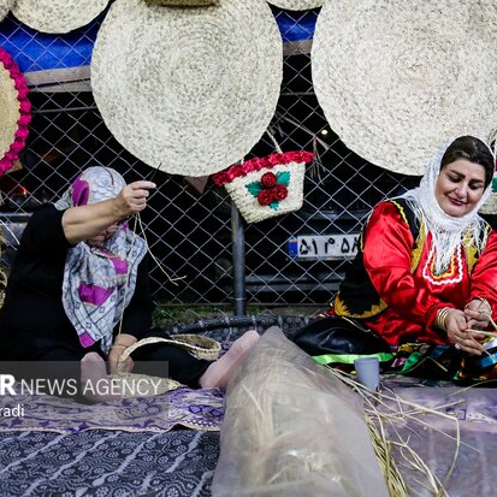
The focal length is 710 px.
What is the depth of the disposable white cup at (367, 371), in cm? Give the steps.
Edges: (371, 356), (371, 391)
Physical size ≈ 9.9 cm
Size in the image = 391 − 356 = 35 px
Distance = focal length × physical size / size in the image = 710 × 9.9 / 35 = 200.8 cm
